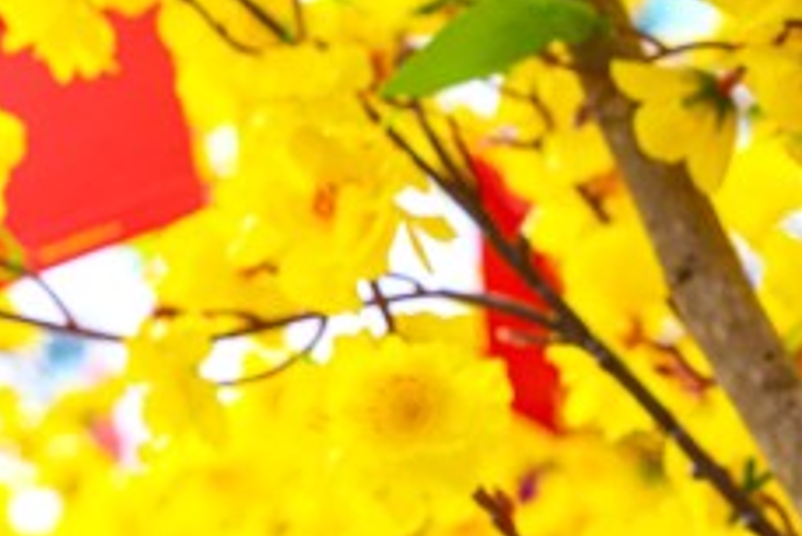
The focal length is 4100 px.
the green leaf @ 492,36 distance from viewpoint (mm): 976
